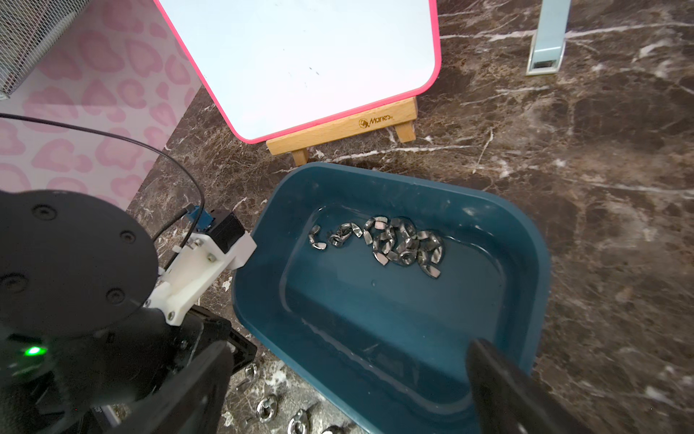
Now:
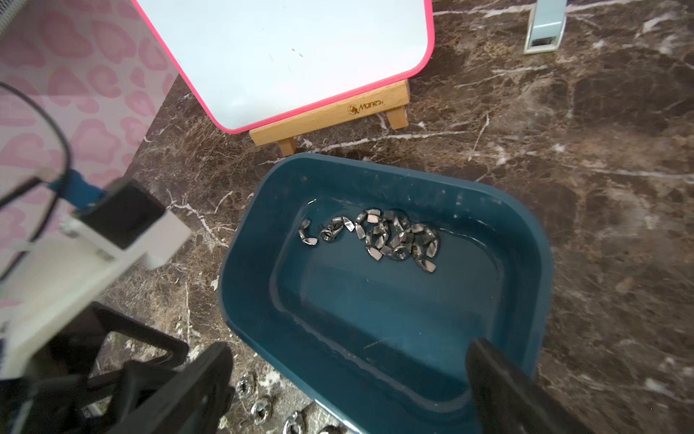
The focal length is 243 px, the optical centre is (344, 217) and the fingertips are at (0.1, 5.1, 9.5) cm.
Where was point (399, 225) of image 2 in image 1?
[405, 232]
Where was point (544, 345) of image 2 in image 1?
[545, 351]
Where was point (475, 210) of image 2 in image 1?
[479, 219]
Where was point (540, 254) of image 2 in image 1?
[539, 262]
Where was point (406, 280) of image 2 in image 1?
[411, 284]
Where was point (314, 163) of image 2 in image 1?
[326, 172]
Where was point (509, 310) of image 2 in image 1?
[511, 315]
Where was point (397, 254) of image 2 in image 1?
[402, 260]
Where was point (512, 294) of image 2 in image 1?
[514, 300]
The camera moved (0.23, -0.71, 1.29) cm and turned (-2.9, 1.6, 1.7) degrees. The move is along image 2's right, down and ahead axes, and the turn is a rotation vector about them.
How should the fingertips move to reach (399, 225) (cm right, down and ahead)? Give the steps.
Match in image 1: (405, 232)
Lens distortion: small
With the camera's turn undone = (405, 232) rotated by (2.9, -1.6, -1.7) degrees = (398, 218)
Disparity in y = 218 - 225 = -7 px, too small to triangulate
Depth ≈ 22.8 cm
Right of the camera = (x - centre x) * depth / focal length = (399 - 344) * 22.8 / 243 = 5.2 cm
Down from the camera = (y - centre y) * depth / focal length = (225 - 217) * 22.8 / 243 = 0.8 cm
Offset = (right, down, depth) - fingertips = (5.2, 0.8, 22.8) - (0.1, 5.1, 9.5) = (5.1, -4.3, 13.3) cm
Between the fingers? no
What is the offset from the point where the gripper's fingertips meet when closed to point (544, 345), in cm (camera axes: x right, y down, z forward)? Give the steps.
Match in image 1: (545, 351)
Lens distortion: small
With the camera's turn undone = (545, 351) rotated by (2.9, -1.6, -1.7) degrees = (533, 327)
Disparity in y = 327 - 345 = -18 px
Pixels from centre = 327 - 217 = 110 px
Depth = (focal length * move down - pixels from centre * move ahead) / disparity = (243 * (-0.71) - 110 * 1.29) / (-18) = (-172.53 - 141.9) / (-18) = -314.43 / (-18) = 17.5 cm
Right of the camera ≈ 14.5 cm
Down from the camera ≈ 8.6 cm
Offset = (right, down, depth) - fingertips = (14.5, 8.6, 17.5) - (0.1, 5.1, 9.5) = (14.4, 3.5, 8.0) cm
Between the fingers? no
